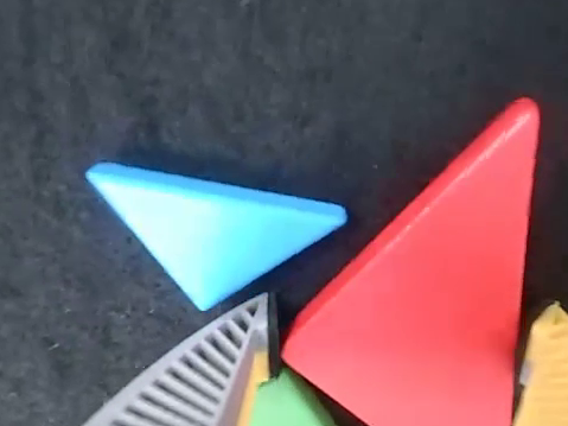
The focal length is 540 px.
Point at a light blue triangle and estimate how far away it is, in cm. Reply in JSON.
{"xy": [216, 230], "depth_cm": 9.7}
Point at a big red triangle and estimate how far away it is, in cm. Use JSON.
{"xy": [433, 293], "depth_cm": 10.5}
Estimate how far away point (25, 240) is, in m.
0.105
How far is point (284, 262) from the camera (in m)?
0.109
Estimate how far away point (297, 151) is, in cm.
9.8
